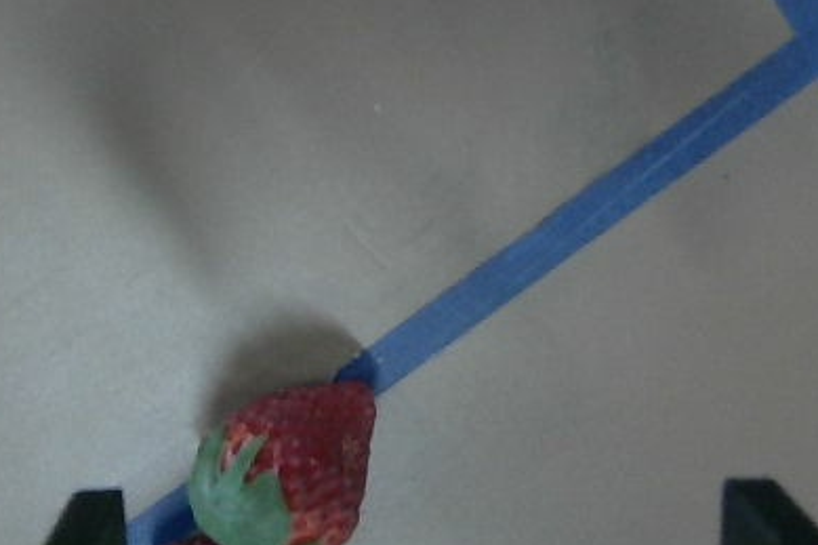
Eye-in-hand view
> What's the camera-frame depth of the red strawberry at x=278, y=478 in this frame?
16.8 centimeters.
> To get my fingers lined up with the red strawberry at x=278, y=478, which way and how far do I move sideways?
Left: 2.3 centimeters.
